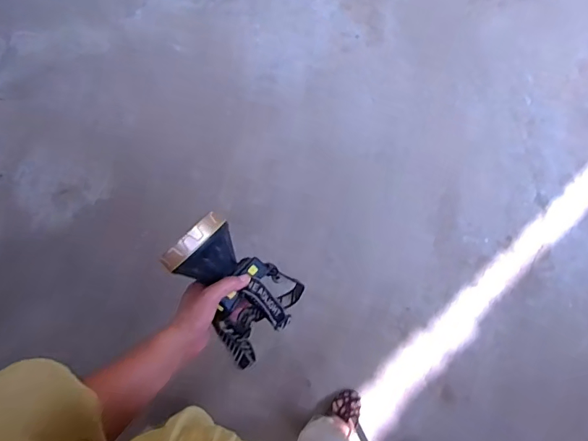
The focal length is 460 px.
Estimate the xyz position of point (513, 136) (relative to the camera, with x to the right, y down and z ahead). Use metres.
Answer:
(0.790, -0.301, 1.651)

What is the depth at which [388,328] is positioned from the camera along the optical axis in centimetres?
139.1

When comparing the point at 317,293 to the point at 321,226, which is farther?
the point at 321,226

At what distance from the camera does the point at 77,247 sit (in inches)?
57.98

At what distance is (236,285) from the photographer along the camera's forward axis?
584mm

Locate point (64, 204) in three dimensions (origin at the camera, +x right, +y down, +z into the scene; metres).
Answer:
(-0.773, -0.055, 1.545)

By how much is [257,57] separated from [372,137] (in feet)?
1.796

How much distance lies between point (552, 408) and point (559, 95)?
108.6 centimetres

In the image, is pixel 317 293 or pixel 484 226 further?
pixel 484 226

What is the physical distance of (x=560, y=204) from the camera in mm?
1572

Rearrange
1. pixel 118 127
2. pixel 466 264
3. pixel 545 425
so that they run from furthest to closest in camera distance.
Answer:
1. pixel 118 127
2. pixel 466 264
3. pixel 545 425

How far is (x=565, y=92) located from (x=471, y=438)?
1258mm

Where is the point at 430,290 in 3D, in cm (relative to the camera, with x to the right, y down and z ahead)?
(43.1, 22.0, 144.4)

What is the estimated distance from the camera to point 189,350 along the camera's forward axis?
54.8 cm

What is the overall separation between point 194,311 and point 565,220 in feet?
4.792

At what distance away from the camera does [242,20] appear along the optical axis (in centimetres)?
184.4

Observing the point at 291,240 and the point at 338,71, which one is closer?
the point at 291,240

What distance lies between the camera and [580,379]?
1.334 metres

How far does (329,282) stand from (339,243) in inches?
5.99

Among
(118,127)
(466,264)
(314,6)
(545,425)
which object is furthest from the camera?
(314,6)

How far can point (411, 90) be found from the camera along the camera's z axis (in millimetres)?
1697

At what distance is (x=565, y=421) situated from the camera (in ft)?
4.264

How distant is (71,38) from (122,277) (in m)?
1.240
